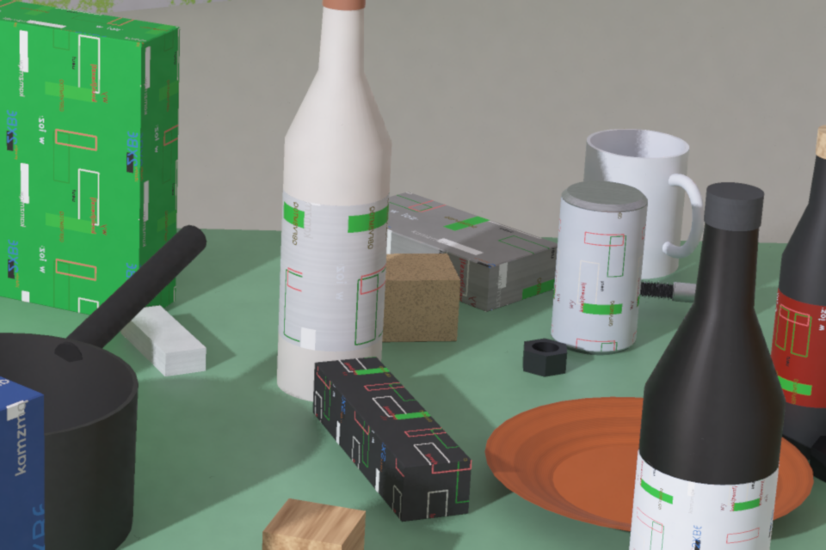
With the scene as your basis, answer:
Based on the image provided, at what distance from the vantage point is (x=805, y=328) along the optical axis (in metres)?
1.62

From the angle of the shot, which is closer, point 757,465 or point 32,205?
point 757,465

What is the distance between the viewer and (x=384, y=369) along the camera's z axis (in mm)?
1670

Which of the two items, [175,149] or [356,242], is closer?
[356,242]

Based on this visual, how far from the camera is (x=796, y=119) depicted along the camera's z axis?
4.68 m

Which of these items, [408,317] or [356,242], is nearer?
[356,242]

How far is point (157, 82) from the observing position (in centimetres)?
179.1

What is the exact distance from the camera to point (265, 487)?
61.82 inches

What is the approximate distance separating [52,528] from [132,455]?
0.08 metres

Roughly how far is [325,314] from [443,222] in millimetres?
317

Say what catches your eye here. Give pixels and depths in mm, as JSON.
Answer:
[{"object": "box", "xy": [391, 439], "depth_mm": 1556}, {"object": "bottle", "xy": [334, 211], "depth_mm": 1659}]

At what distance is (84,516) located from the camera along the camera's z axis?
143.9cm

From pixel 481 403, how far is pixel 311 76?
10.285 ft

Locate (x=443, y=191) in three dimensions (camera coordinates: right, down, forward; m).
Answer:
(0.053, -0.146, 4.140)

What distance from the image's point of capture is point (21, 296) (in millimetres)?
1867

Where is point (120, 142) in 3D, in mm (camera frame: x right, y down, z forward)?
(-220, -100, 1788)

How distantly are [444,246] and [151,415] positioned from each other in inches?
13.79

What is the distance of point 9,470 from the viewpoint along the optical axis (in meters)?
1.21
